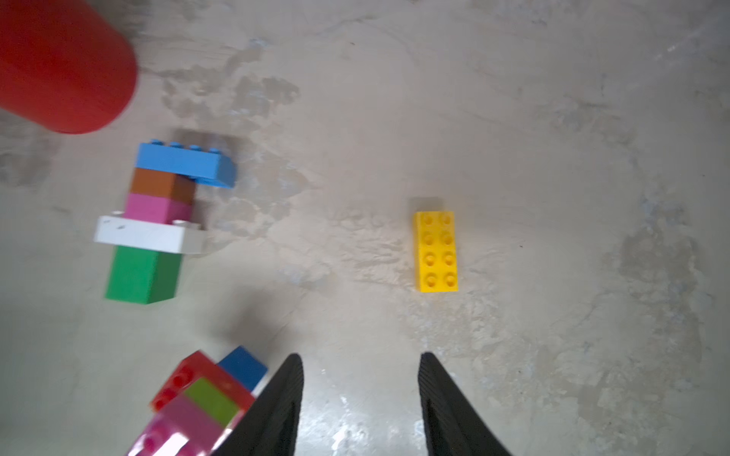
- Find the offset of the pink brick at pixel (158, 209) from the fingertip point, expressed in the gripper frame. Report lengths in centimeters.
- left: 16.1 cm; up: 0.8 cm; forward: 12.3 cm
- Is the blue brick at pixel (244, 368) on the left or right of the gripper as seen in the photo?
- left
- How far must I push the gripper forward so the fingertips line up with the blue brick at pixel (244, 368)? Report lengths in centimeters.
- about 7.4 cm
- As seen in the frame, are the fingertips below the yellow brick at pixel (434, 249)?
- yes
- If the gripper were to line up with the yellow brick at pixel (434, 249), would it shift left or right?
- right
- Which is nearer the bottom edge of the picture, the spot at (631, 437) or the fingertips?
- the spot at (631, 437)
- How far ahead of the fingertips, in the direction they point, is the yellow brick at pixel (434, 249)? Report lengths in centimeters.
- about 12.8 cm
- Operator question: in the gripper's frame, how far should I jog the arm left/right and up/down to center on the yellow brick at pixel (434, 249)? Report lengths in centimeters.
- right: 6.2 cm; down: 2.8 cm
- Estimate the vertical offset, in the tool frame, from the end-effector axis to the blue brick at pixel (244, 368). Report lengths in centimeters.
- down: 10.1 cm
